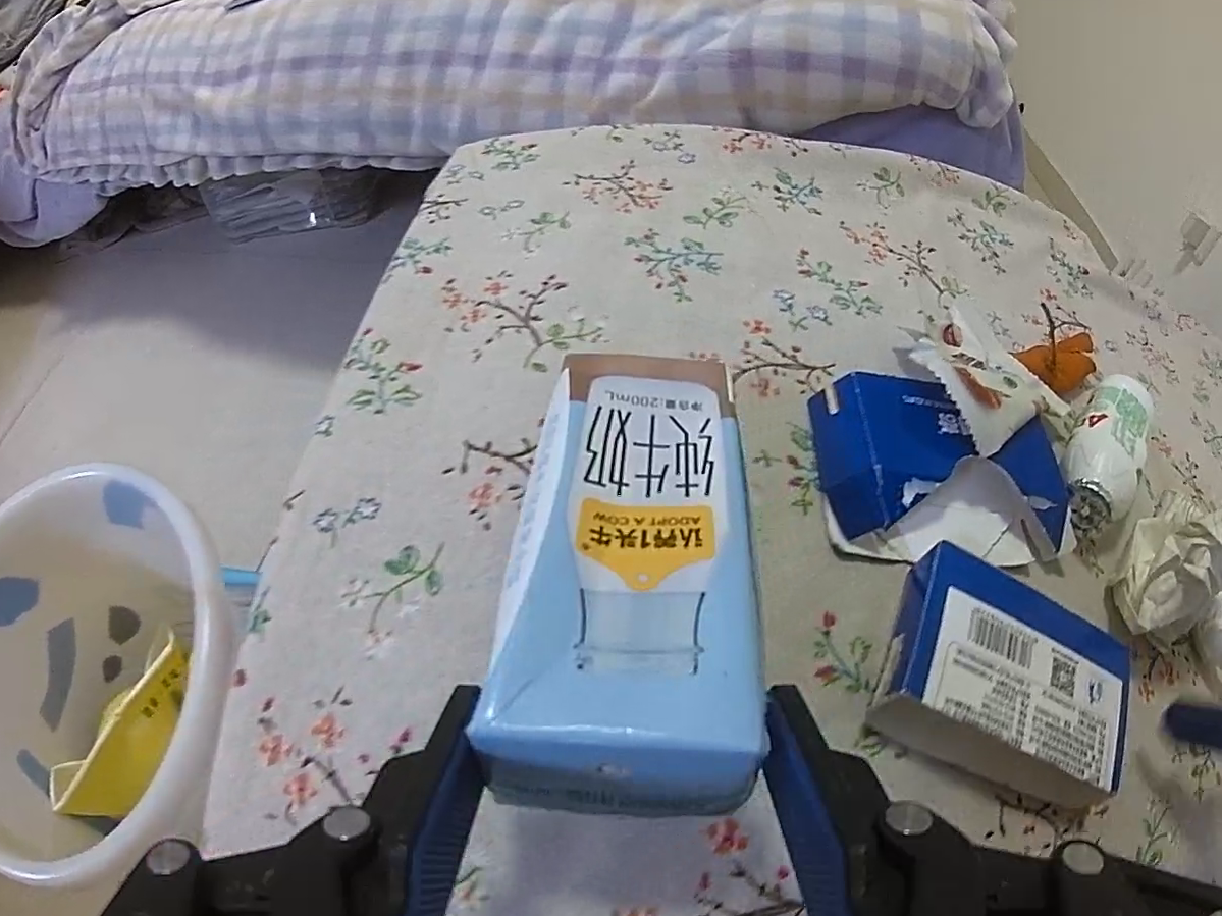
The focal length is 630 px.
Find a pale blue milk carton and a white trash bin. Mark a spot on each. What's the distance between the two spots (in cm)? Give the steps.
Pale blue milk carton: pixel (624, 683), depth ≈ 9.9 cm
White trash bin: pixel (119, 572), depth ≈ 26.3 cm
Difference across the image ≈ 27.8 cm
Depth difference = 26.3 - 9.9 = 16.4 cm
Total distance = sqrt(difference across the image^2 + depth difference^2) = sqrt(27.8^2 + 16.4^2) = 32.3 cm
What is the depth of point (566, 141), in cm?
32.4
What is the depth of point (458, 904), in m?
0.139
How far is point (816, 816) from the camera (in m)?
0.080
